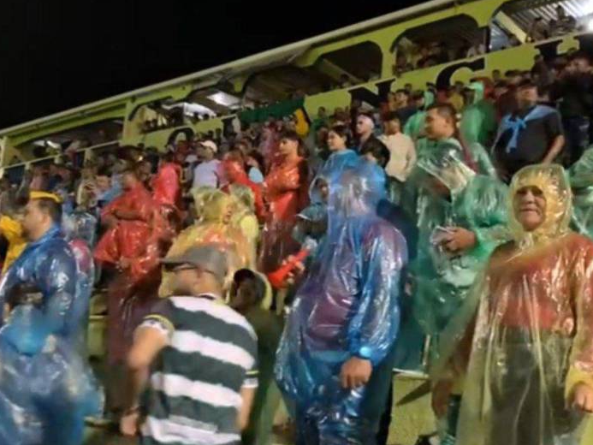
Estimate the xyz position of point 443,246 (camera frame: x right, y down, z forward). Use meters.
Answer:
(0.47, 0.07, 2.41)

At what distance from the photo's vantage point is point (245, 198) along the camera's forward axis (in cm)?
351

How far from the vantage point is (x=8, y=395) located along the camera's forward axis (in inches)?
96.4

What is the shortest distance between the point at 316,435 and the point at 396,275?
1.67 ft

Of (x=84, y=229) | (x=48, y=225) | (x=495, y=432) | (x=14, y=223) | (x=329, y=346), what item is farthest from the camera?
(x=84, y=229)

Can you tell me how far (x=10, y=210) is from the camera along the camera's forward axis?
13.2 feet

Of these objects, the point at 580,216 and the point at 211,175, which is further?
the point at 211,175

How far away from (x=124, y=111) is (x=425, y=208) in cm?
303

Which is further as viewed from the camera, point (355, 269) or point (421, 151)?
point (421, 151)

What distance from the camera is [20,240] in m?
3.36

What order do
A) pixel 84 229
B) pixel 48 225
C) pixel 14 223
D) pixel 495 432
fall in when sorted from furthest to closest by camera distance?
1. pixel 84 229
2. pixel 14 223
3. pixel 48 225
4. pixel 495 432

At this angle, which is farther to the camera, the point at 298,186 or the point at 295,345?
the point at 298,186

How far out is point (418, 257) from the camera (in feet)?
8.71

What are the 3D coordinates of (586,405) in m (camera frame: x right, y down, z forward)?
(0.62, 0.39, 1.62)

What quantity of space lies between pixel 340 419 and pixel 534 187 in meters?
0.81

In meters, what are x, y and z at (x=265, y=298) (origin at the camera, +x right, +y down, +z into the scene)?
(-0.10, 0.26, 2.57)

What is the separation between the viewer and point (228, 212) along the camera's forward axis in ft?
10.2

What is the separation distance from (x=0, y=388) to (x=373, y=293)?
1.27 m

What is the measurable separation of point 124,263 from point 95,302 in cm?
53

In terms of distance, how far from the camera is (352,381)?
2009mm

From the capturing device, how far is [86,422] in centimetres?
294

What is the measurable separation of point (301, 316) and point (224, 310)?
0.45 meters

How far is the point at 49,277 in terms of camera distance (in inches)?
99.3
